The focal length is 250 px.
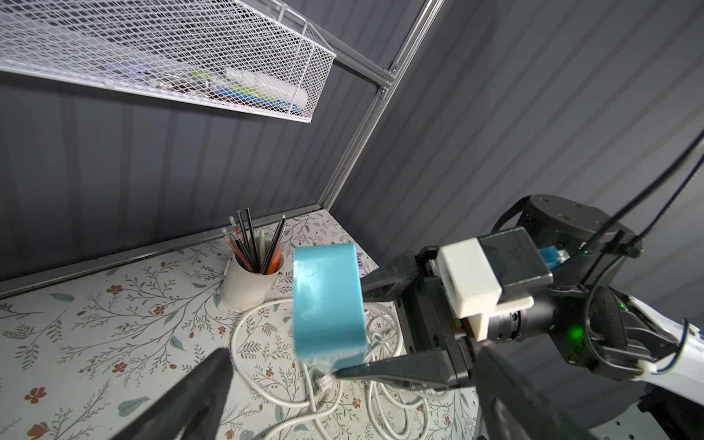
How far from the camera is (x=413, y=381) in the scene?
165 mm

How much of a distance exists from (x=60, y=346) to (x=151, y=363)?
0.110 metres

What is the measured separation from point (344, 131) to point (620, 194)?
2.190ft

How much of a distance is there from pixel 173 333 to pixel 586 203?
86.4 cm

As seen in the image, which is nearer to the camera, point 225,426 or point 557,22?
point 225,426

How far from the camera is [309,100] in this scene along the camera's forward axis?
417 mm

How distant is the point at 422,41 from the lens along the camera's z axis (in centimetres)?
67.5

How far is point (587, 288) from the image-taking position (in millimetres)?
209

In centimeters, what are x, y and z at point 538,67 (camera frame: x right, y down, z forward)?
(42.2, -32.3, 55.8)

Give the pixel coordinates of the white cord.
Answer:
(273, 400)

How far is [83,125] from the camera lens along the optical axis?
12.53 inches

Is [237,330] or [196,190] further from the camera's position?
[196,190]

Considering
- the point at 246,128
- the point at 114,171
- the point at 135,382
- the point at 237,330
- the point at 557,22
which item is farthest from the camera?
the point at 557,22

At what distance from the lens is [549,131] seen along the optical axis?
1.861ft

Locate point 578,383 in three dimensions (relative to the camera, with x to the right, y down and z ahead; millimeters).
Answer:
(581, 392, 631)

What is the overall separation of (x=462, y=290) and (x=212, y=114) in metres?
0.469

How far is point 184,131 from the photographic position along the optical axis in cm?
41.3

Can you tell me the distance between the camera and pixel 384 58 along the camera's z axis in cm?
65.8
